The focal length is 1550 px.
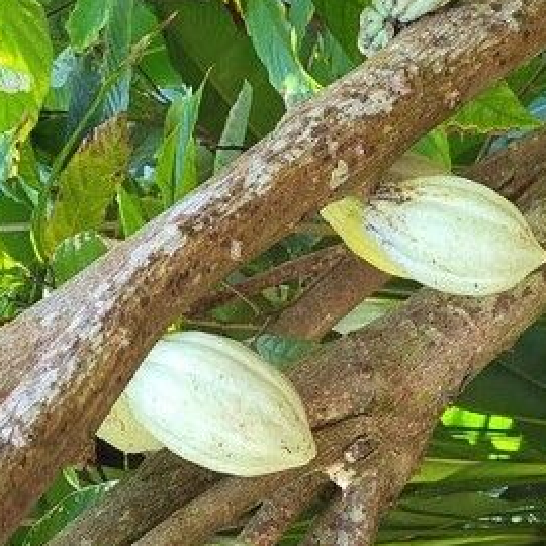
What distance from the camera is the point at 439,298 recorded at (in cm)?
66

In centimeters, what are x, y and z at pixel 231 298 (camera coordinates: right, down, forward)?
(-2, 1, 83)

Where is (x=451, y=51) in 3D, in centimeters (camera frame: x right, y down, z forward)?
(7, -8, 60)

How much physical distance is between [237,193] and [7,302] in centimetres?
40

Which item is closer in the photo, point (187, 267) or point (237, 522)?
point (187, 267)

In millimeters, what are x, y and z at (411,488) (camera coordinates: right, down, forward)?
(85, 132, 947)

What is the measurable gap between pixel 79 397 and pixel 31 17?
0.34 meters

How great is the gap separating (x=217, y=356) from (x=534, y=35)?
18 centimetres

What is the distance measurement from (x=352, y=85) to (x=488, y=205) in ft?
0.29

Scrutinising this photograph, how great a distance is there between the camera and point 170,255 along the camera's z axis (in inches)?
19.6

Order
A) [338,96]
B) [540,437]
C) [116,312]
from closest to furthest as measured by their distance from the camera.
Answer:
[116,312], [338,96], [540,437]

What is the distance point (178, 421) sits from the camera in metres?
0.60

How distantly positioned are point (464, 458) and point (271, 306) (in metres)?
0.16

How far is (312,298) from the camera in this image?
2.47 ft

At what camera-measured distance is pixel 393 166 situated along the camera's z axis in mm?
657

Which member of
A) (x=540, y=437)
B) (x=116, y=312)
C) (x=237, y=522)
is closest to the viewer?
(x=116, y=312)

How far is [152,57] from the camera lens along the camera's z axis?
1.05 metres

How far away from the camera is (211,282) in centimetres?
51

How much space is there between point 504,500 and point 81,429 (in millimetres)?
634

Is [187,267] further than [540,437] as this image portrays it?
No

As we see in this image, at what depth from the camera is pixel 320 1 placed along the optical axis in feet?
2.58

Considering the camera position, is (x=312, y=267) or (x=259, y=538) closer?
(x=259, y=538)

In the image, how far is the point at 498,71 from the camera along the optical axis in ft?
2.01
